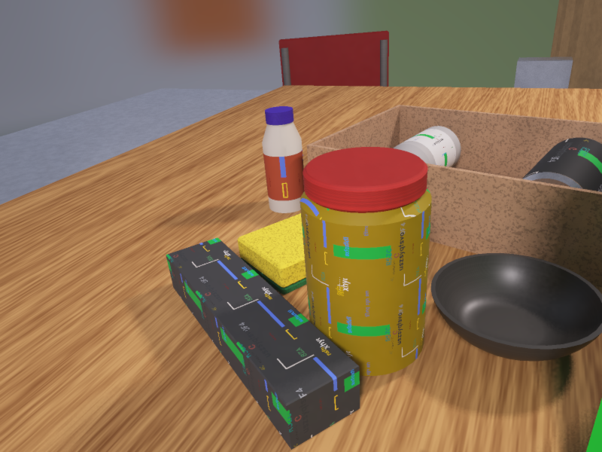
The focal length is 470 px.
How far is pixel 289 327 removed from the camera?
293 millimetres

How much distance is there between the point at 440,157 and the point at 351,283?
32.1cm

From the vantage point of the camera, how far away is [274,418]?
0.26m

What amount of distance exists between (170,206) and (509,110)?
637mm

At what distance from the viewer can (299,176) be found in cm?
51.7

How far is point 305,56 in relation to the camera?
71.08 inches

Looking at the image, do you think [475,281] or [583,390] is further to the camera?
[475,281]

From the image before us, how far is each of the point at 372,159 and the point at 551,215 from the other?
0.18m

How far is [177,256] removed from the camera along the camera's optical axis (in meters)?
0.39

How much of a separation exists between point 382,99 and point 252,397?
0.85 meters

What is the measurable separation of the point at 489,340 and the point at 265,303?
0.466 ft

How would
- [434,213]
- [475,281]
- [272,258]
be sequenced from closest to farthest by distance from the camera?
[475,281]
[272,258]
[434,213]

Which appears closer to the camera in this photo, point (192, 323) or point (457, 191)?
point (192, 323)

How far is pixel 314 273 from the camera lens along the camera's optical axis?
0.911 ft

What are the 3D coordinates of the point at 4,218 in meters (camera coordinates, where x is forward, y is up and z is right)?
(0.576, 0.010, -0.365)

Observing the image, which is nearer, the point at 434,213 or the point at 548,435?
the point at 548,435

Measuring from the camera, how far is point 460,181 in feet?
1.32

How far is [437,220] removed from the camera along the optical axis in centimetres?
43.2

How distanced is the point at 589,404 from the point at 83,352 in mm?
330

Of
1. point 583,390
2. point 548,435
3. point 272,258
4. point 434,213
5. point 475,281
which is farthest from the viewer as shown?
point 434,213

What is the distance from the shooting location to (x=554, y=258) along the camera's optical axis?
0.38 meters

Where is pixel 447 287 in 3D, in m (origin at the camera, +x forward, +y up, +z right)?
(0.343, -0.045, 0.107)

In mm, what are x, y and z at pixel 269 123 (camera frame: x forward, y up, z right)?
(493, 107, -33)
